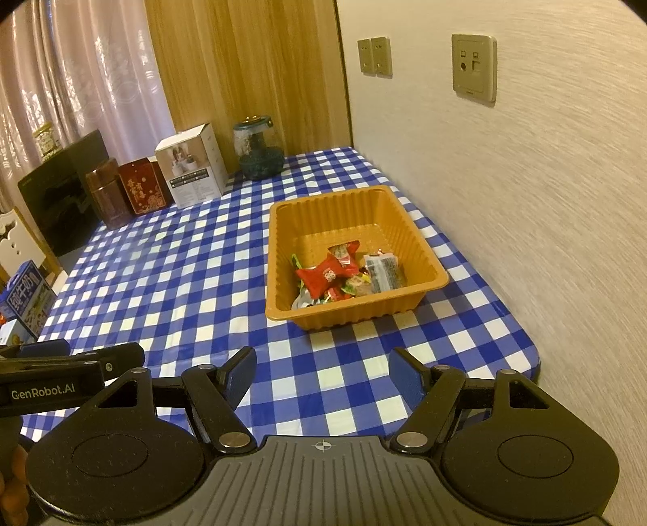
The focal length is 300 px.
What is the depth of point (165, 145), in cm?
64.0
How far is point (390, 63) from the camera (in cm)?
47.9
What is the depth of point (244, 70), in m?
0.67
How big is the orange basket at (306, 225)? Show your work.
True size ~ 21.7 cm
Edges: (268, 270), (426, 242)
Size in the image = sqrt((426 - 268)**2 + (270 - 242)**2) = 160 px
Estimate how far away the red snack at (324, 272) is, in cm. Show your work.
True size ~ 5.8 cm
Edges: (305, 285), (339, 263)
Size in the image = sqrt((339 - 305)**2 + (285 - 263)**2) = 40 px
Depth = focal length * true size / size in the image = 300 * 5.8 / 40 = 43.5 cm
